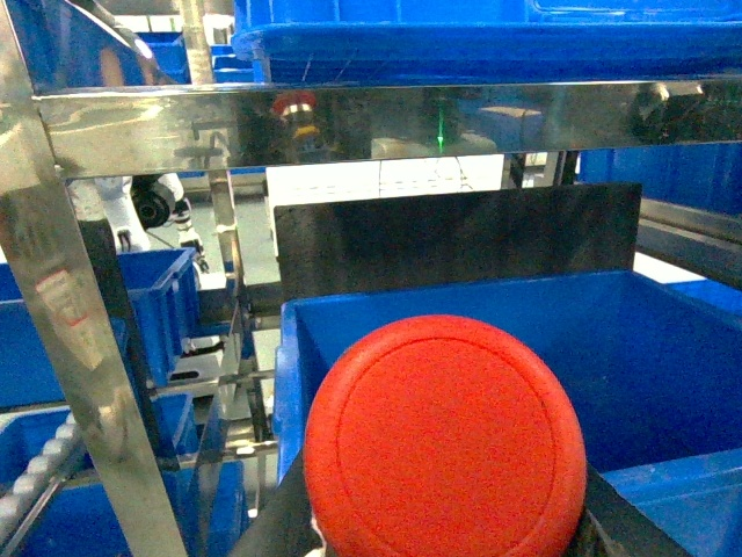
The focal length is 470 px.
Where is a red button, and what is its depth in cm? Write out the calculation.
Pixel: (446, 441)
Opposite edges: (305, 435), (582, 435)
Apparent span = 582 - 305 = 277 px
Real span: about 3.9 cm
Depth = focal length * real span / apparent span = 470 * 3.9 / 277 = 6.6 cm
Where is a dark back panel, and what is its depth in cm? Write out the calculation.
Pixel: (464, 238)
Opposite edges: (279, 253), (638, 220)
Apparent span = sqrt((638 - 279)^2 + (253 - 220)^2) = 361 px
Real span: about 46.8 cm
Depth = focal length * real span / apparent span = 470 * 46.8 / 361 = 60.9 cm
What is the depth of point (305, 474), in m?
0.064
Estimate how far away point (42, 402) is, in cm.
69.6
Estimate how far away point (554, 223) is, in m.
0.598
